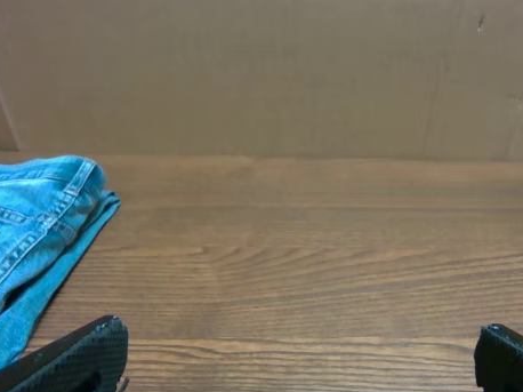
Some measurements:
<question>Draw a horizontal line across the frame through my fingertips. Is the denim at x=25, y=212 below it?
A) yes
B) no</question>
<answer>B</answer>
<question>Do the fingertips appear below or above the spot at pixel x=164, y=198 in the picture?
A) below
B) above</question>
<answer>A</answer>
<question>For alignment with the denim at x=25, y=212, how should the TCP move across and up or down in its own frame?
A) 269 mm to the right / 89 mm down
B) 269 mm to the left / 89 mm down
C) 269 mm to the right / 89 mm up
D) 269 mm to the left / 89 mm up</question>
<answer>B</answer>
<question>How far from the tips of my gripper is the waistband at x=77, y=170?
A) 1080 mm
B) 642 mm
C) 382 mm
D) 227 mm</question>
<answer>C</answer>
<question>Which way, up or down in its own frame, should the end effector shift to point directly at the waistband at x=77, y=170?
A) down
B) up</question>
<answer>A</answer>
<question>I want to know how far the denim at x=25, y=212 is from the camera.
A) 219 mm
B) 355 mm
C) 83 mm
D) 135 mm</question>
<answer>B</answer>
